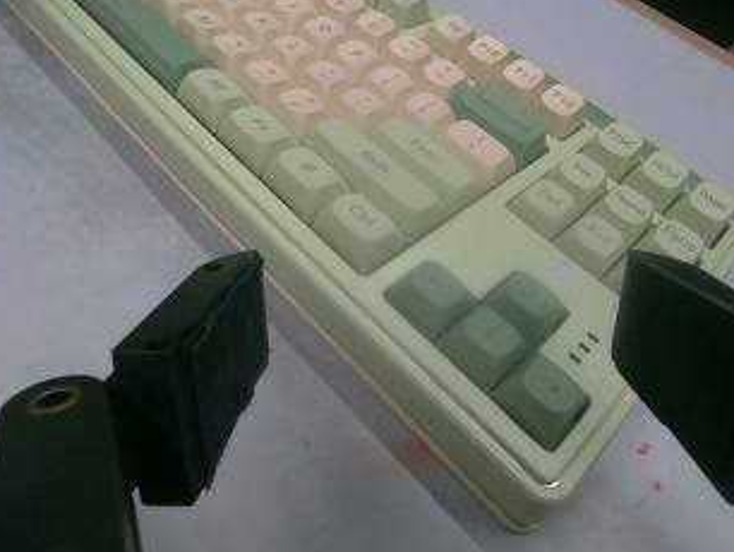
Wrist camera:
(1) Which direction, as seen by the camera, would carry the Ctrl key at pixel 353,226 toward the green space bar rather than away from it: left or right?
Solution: Left
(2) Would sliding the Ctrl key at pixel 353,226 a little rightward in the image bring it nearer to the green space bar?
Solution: No
